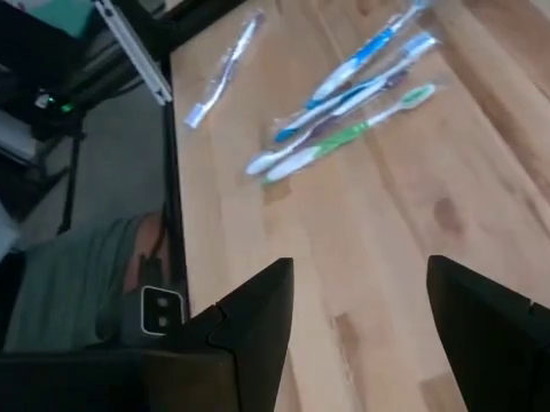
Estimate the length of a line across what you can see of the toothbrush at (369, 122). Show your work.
True size ≈ 18.5 cm
Endpoints: (265, 179), (434, 87)
Apparent size = sqrt((434 - 265)^2 + (179 - 87)^2) = 192 px
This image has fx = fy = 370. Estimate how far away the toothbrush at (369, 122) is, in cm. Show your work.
Distance = focal length * true size / apparent size = 370 * 18.5 / 192 = 35.7 cm
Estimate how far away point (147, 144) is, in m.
0.51
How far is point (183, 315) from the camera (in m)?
0.34
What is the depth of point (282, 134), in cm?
38.7
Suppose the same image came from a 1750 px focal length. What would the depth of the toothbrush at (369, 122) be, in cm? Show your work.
Distance = focal length * true size / apparent size = 1750 * 18.5 / 192 = 168.6 cm
